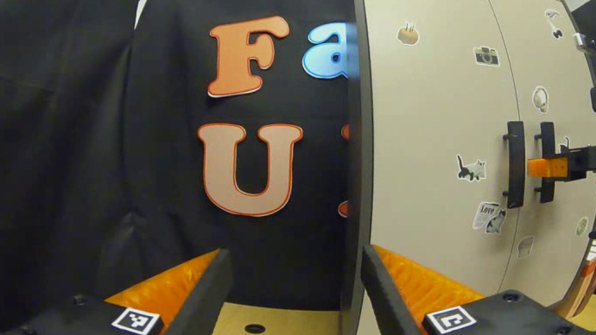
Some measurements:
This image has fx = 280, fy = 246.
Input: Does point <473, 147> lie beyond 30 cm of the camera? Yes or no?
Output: Yes.
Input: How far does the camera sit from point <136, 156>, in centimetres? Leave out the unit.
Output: 80
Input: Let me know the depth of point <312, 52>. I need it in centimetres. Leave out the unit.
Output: 82
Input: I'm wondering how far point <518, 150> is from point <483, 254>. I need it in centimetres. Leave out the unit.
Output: 20
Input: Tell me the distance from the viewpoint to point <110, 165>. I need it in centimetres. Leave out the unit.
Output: 73
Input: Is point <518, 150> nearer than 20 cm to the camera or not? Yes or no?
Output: No.
